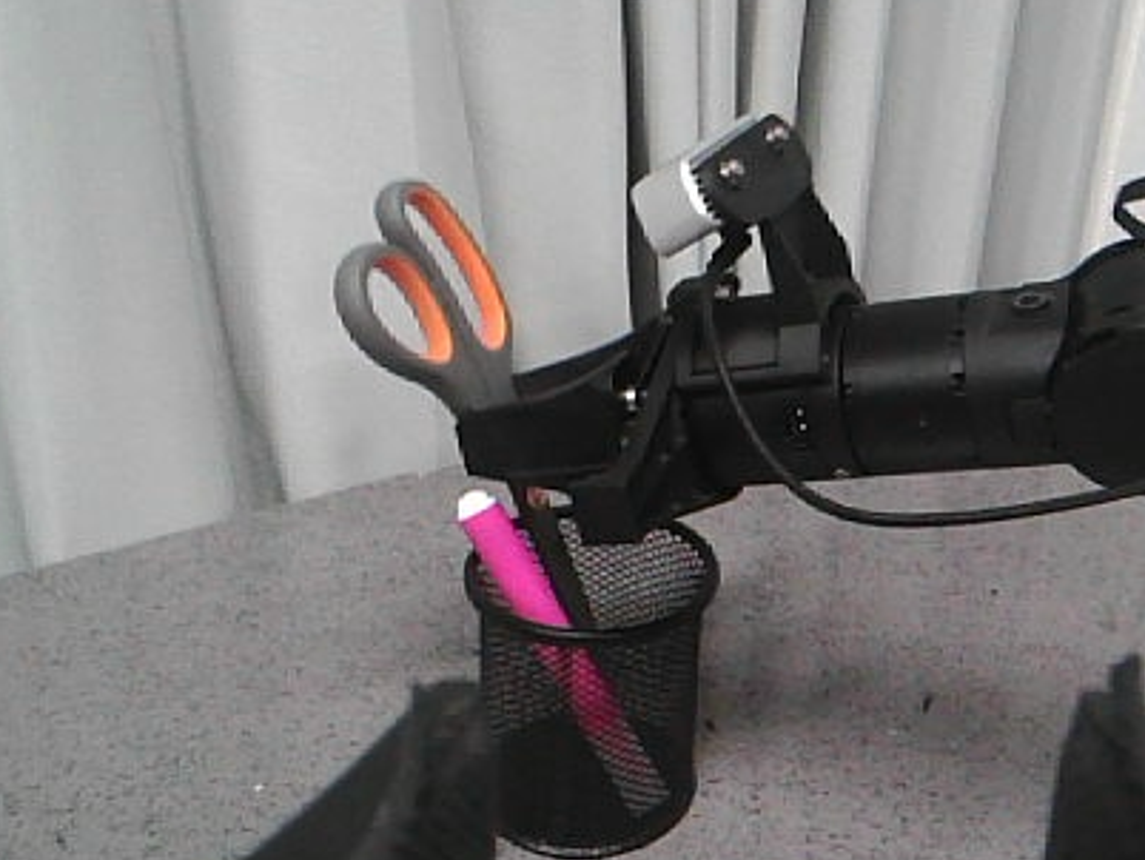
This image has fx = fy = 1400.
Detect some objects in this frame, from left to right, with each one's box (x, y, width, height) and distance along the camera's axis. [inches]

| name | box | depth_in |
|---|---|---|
| pink marker | [456, 490, 213, 324] | 18.7 |
| black mesh pen holder | [464, 518, 254, 339] | 19.0 |

